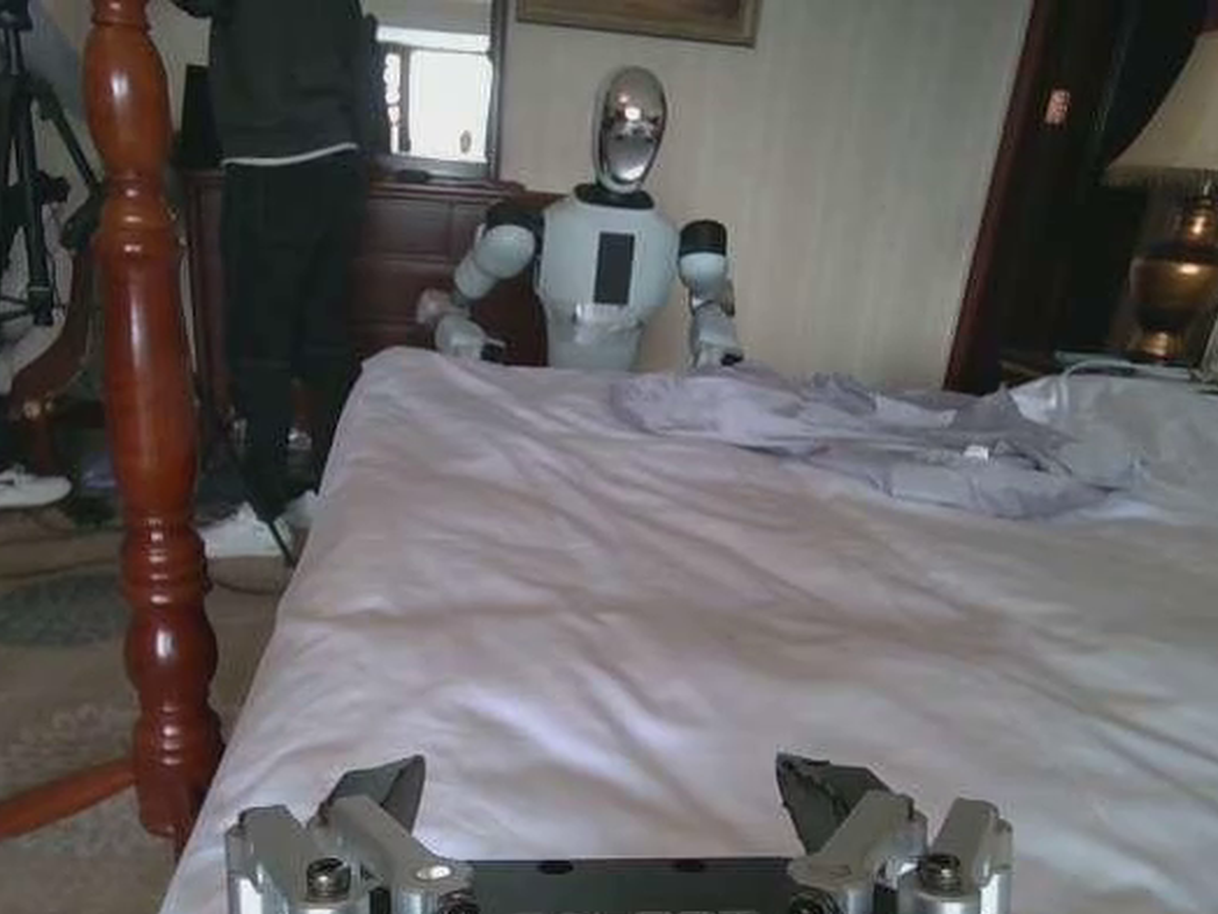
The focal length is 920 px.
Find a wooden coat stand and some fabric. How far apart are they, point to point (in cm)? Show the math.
Wooden coat stand: at (149, 405), depth ≈ 98.0 cm
Fabric: at (935, 447), depth ≈ 103.6 cm
Gap in the image plane ≈ 86.8 cm
Depth gap = 103.6 - 98.0 = 5.6 cm
Distance = √(gap in the image plane² + depth gap²) = √(86.8² + 5.6²) = 87.0 cm
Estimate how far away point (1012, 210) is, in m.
3.282
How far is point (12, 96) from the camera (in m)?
1.552
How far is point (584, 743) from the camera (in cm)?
47.6
